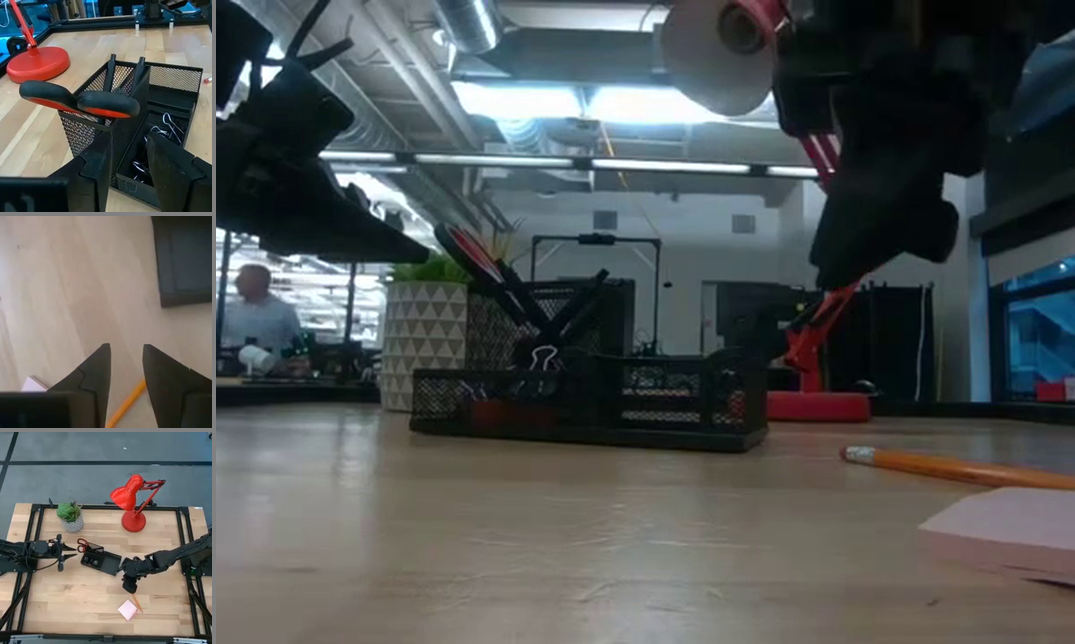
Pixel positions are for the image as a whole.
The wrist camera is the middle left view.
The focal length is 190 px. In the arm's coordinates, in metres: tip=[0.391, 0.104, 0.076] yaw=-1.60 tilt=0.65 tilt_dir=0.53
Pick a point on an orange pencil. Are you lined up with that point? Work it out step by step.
Orange pencil: at (126, 402)
Spot straight below the gripper: (154, 354)
Error right in the image ≈ -0.029 m
Error up in the image ≈ -0.047 m
Image right, in the arm's axes = (cos(yaw), sin(yaw)) = (cos(-1.60), sin(-1.60)) = (-0.029, -1.000)
Image up, in the arm's axes = (-sin(yaw), cos(yaw)) = (1.000, -0.029)
Move = error right × image right + error up × image up = -0.029 × (-0.029, -1.000) + (-0.047) × (1.000, -0.029) = (-0.046, 0.030) m
Goal = tip + move = (0.391, 0.104) + (-0.046, 0.030) = (0.345, 0.134) m
Length of the move = √((-0.046)² + 0.030²) = 0.055 m
Lined up (within 0.02 m)? 0.055 ≥ 0.02, so no
